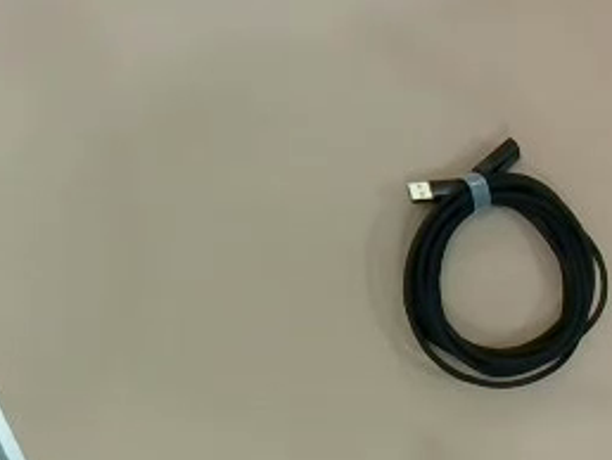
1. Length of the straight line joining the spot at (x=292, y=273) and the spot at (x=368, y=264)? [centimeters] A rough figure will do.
Looks like 4 centimeters.
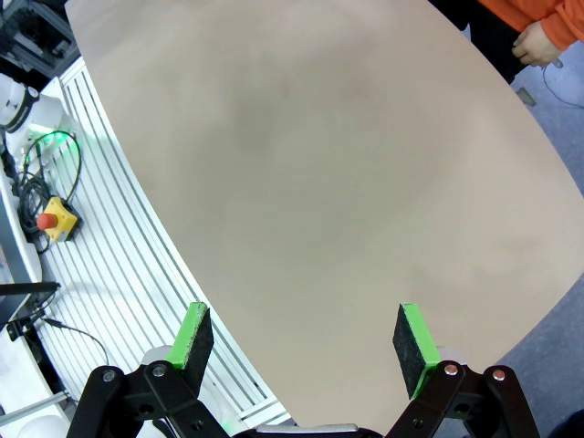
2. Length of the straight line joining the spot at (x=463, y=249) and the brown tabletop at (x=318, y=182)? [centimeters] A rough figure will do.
Looks like 23 centimeters.
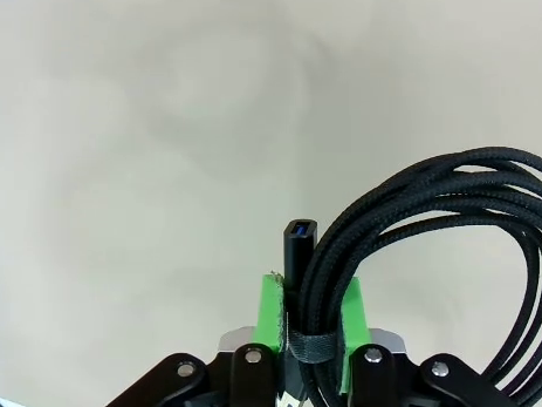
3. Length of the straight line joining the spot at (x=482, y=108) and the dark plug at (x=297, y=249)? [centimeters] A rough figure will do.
Looks like 23 centimeters.
